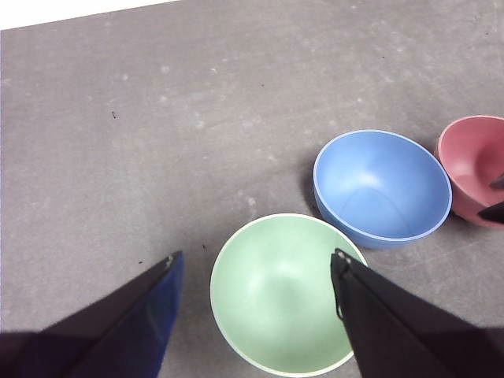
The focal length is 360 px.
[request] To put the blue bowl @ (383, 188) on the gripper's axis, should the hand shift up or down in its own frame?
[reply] down
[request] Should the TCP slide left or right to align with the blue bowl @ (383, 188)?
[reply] right
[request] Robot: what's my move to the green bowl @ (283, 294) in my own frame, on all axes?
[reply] right by 2.7 centimetres / down by 16.8 centimetres / forward by 20.5 centimetres
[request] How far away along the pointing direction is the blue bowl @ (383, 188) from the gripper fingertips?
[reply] 31.5 centimetres
